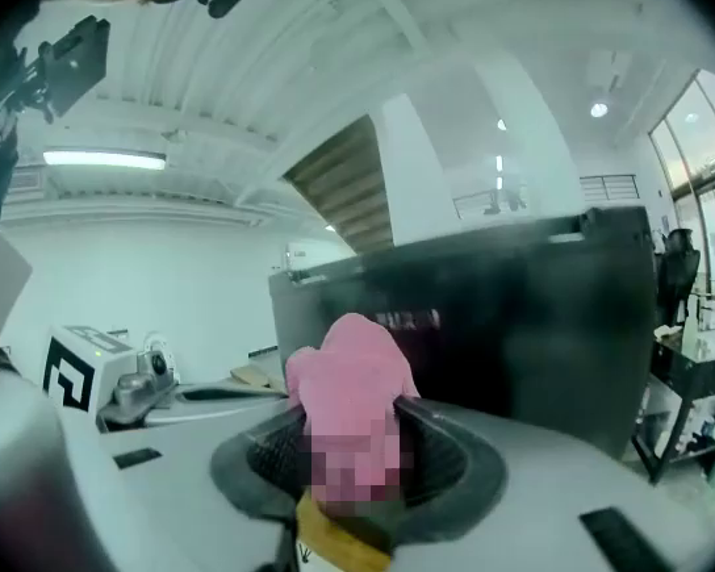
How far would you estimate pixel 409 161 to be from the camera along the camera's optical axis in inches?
64.57

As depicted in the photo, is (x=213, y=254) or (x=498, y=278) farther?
(x=213, y=254)

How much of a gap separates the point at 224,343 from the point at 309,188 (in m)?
2.65

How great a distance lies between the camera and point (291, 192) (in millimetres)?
2652

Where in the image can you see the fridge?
(531, 321)

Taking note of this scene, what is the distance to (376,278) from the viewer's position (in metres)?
0.17

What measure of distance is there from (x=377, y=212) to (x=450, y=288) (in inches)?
106.53

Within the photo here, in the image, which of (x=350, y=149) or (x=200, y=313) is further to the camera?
(x=200, y=313)

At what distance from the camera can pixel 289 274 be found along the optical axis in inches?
9.70

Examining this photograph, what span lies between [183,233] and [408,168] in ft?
10.26

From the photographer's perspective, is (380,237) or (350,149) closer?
(350,149)

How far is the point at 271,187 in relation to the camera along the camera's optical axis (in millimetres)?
2389

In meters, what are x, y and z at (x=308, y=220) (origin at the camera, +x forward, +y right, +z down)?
(3.659, -0.935, -1.264)

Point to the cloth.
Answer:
(348, 389)

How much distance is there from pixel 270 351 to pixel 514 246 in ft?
12.51

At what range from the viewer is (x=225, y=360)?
8.684ft

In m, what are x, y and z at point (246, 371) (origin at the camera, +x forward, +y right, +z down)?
(2.598, -1.683, 1.276)

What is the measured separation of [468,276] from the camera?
0.13 metres

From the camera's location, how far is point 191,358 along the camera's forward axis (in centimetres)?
223.6
